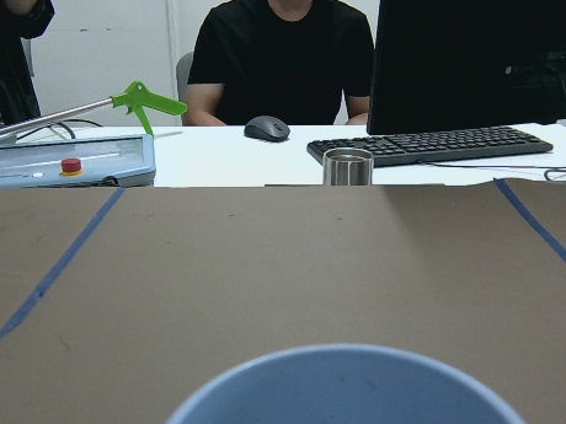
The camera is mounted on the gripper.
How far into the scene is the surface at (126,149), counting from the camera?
It's roughly 101.1 cm from the lens.
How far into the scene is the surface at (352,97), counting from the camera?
It's roughly 154.7 cm from the lens.
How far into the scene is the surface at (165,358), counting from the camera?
It's roughly 33.5 cm from the lens.
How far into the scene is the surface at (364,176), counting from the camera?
It's roughly 63.8 cm from the lens.
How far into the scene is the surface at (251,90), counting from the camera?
It's roughly 147.1 cm from the lens.
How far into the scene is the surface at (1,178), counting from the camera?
It's roughly 85.9 cm from the lens.
